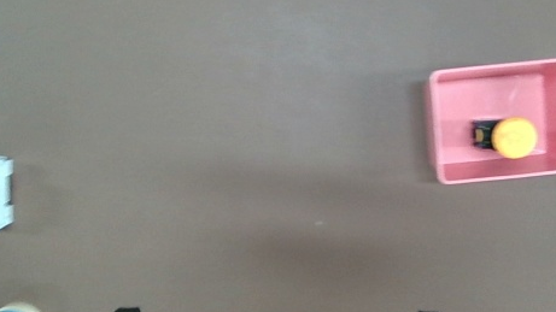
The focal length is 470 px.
- What's the grasp width for the yellow button at column 513, row 139?
[1] 3.9 centimeters [2] 2.4 centimeters
- 1
- How far from the camera would you say the pink box is?
[1] 23.2 centimeters [2] 108.5 centimeters [3] 50.2 centimeters
- 3
